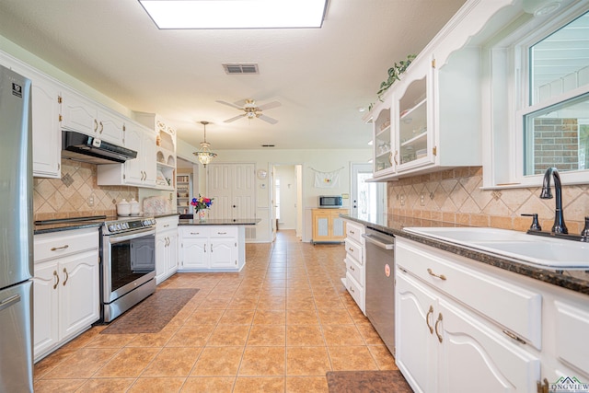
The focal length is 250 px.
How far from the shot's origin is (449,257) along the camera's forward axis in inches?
40.9

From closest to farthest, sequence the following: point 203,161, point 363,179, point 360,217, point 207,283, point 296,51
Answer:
point 296,51 → point 360,217 → point 207,283 → point 203,161 → point 363,179

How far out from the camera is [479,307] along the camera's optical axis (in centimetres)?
86

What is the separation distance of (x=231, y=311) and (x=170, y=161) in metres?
2.86

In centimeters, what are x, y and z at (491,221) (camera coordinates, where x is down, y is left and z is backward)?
(15, -121, -153)

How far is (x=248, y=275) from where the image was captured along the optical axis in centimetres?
364

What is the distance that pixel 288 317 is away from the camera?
2346 millimetres

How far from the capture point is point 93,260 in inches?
84.7

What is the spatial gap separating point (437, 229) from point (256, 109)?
8.76ft

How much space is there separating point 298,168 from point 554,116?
6618 mm

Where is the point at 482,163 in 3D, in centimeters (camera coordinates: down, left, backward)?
(-21, -119, -158)

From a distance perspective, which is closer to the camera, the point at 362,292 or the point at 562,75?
the point at 562,75

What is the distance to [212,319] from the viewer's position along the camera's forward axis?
2.31m

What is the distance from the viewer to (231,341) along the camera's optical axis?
1936mm

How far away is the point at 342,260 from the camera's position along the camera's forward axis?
15.0ft

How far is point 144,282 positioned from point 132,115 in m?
2.45

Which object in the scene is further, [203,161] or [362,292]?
[203,161]

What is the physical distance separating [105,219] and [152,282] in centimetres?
90

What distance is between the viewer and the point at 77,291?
199 cm

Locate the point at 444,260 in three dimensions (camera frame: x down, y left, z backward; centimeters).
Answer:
(27, -65, -108)

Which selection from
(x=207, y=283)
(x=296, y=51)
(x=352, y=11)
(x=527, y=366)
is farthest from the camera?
(x=207, y=283)

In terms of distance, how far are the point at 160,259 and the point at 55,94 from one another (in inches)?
81.8

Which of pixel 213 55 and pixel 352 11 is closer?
pixel 352 11
